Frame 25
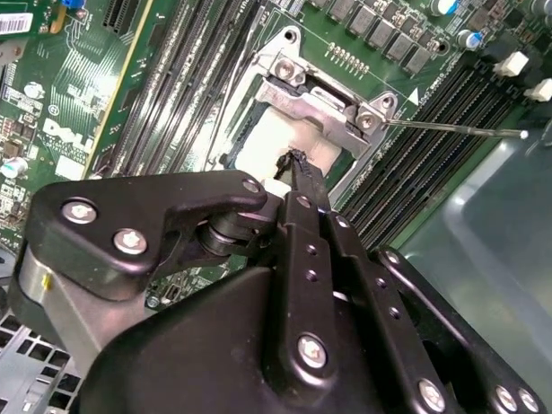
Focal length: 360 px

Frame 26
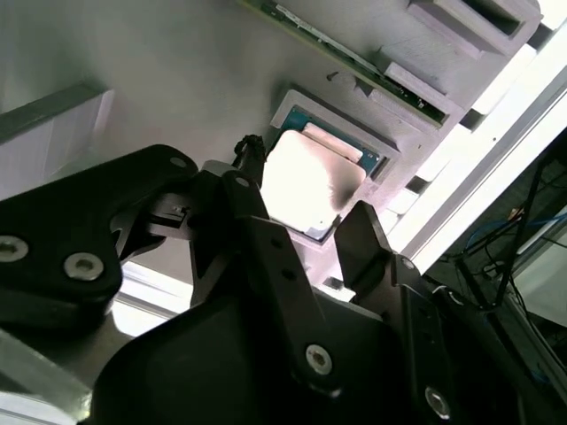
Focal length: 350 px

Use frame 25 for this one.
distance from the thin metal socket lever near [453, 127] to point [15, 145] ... 20.5 centimetres
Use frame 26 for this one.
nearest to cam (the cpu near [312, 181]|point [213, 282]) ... point [213, 282]
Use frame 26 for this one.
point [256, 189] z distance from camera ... 11.3 centimetres
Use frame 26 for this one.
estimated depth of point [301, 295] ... 7.7 centimetres
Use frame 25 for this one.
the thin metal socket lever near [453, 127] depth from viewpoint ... 13.2 centimetres
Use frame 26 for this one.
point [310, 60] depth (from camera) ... 14.7 centimetres
